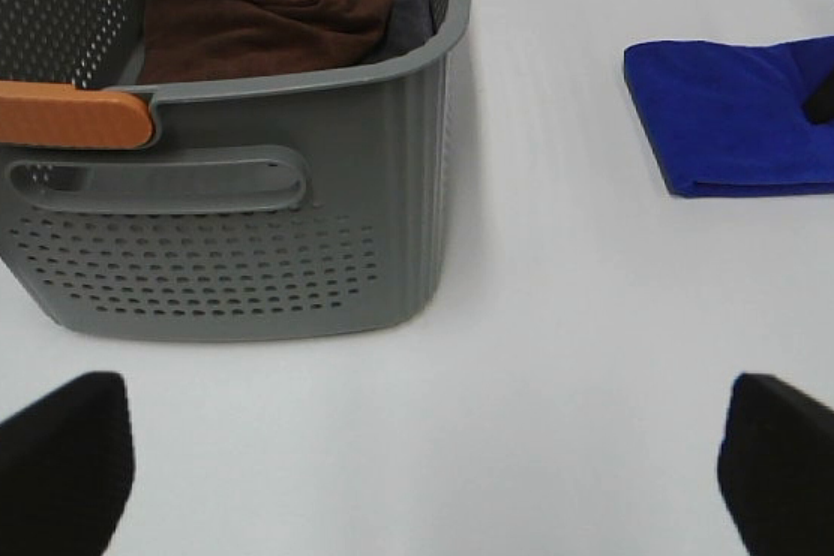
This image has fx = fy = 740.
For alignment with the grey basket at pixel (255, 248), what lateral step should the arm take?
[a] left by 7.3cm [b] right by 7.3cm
a
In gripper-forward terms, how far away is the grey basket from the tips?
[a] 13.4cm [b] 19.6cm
b
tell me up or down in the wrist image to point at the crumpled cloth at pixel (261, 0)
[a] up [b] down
a
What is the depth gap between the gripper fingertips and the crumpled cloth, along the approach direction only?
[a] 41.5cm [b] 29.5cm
a
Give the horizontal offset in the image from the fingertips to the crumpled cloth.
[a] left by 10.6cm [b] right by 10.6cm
a
